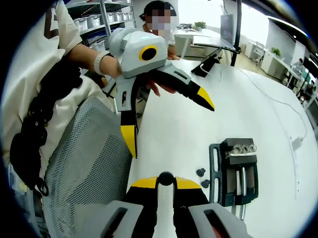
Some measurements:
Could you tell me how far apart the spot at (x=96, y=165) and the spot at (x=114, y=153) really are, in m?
0.059 meters

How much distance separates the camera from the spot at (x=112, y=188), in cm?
20.2 centimeters

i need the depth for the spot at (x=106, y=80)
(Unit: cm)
172.0 centimeters

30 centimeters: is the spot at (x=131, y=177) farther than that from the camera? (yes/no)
no

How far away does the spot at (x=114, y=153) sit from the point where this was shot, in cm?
23.9 centimeters

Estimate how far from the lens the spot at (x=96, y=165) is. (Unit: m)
0.191 meters

